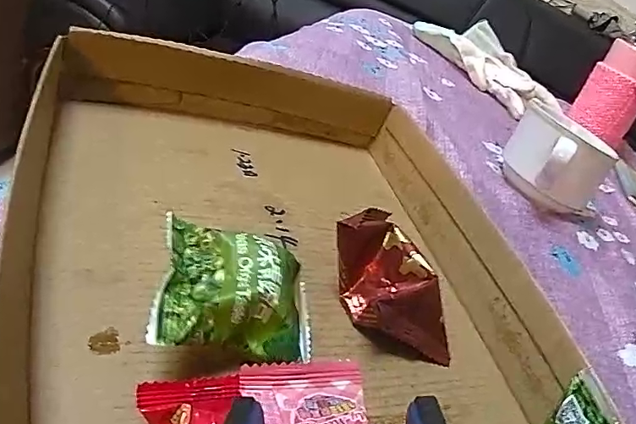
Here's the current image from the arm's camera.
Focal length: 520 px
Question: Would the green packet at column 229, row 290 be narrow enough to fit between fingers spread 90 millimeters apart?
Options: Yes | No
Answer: Yes

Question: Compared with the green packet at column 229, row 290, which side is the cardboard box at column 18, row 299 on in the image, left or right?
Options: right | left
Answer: left

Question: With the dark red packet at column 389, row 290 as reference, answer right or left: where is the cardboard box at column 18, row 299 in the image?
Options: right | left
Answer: left

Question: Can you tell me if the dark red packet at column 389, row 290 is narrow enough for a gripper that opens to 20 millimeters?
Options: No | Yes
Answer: No

